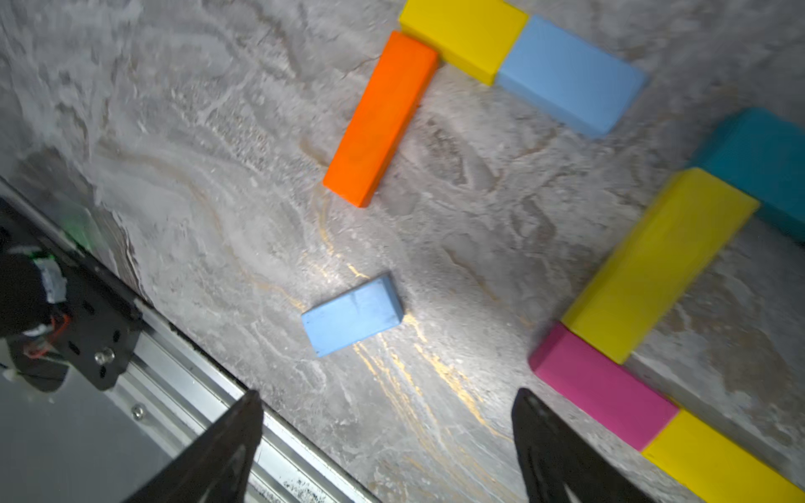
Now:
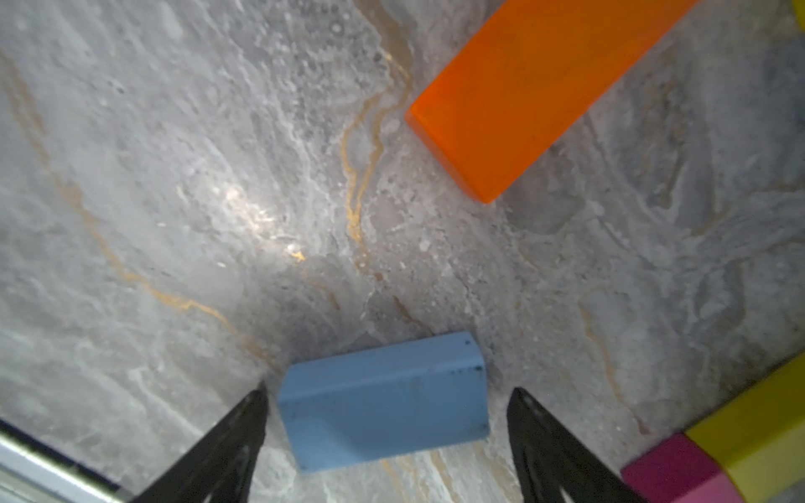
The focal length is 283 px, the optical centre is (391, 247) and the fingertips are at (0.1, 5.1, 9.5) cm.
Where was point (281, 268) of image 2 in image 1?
[300, 261]
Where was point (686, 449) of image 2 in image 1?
[566, 333]
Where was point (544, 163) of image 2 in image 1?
[394, 183]
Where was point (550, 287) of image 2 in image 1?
[421, 240]
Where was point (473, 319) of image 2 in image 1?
[388, 267]
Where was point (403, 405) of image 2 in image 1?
[352, 310]
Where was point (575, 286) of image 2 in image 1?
[435, 237]
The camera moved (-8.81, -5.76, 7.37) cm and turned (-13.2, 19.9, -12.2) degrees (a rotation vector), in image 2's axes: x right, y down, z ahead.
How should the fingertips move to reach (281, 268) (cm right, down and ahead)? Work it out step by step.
Same point in image 1: (300, 261)
Lens distortion: small
With the camera's turn undone = (300, 261) rotated by (13.2, -19.9, 12.2) degrees = (175, 154)
Parallax in y = 154 - 268 = -114 px
Pixels from centre = 154 - 247 = -93 px
Depth = (focal length × move down - pixels from centre × move ahead) / parallax = (283 × (-5.76) - (-93) × 7.37) / (-114) = (-1630.08 - (-685.41)) / (-114) = -944.67 / (-114) = 8.3 cm
Right of the camera = (x - centre x) × depth / focal length = (281 - 391) × 8.3 / 283 = -3.2 cm
Down from the camera = (y - centre y) × depth / focal length = (268 - 247) × 8.3 / 283 = 0.6 cm
Offset = (right, down, depth) - fingertips = (-3.2, 0.6, 8.3) - (0.1, 5.1, 9.5) = (-3.3, -4.5, -1.2) cm
Between the fingers? no
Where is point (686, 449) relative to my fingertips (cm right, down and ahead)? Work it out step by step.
Same point in image 1: (566, 333)
Lens distortion: small
With the camera's turn undone = (566, 333) rotated by (13.2, -19.9, 12.2) degrees = (434, 279)
Parallax in x = 434 - 686 = -252 px
Pixels from centre = 434 - 391 = 43 px
Depth = (focal length × move right - pixels from centre × move ahead) / parallax = (283 × (-8.81) - 43 × 7.37) / (-252) = (-2493.23 - 316.91) / (-252) = -2810.14 / (-252) = 11.2 cm
Right of the camera ≈ 11.8 cm
Down from the camera ≈ 7.5 cm
Offset = (right, down, depth) - fingertips = (11.8, 7.5, 11.2) - (0.1, 5.1, 9.5) = (11.7, 2.4, 1.7) cm
Between the fingers? no
